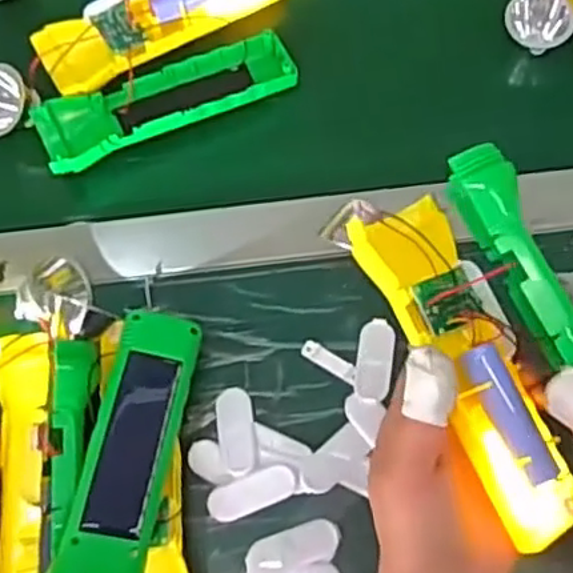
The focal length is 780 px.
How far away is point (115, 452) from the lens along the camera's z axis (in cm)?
39.7

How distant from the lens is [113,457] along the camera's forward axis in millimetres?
396

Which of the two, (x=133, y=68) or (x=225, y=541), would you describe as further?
(x=133, y=68)

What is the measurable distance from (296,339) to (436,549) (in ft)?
0.563

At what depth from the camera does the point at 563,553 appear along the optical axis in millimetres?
419

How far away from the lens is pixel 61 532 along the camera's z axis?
1.254 ft

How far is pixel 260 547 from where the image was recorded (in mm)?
408

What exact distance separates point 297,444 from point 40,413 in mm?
134

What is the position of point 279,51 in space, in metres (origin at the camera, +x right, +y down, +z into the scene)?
(-0.003, -0.154, 0.519)

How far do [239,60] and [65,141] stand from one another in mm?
123

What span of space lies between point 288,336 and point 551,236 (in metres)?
0.172

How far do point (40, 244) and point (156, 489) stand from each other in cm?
17.9

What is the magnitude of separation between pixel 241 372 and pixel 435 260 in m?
0.150

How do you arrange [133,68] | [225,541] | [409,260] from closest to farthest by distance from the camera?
1. [409,260]
2. [225,541]
3. [133,68]

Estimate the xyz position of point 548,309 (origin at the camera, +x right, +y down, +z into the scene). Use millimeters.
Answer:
(108, 10, 309)

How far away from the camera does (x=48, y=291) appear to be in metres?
0.442

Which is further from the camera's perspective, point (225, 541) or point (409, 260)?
point (225, 541)

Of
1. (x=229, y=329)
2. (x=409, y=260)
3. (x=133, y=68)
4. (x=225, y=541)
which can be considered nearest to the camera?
(x=409, y=260)

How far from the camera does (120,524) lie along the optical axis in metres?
0.383

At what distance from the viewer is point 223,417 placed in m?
0.435

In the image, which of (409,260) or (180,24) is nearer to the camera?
(409,260)

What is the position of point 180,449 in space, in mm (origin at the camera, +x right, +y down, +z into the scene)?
(-56, 90, 429)

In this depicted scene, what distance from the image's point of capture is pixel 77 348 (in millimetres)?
424
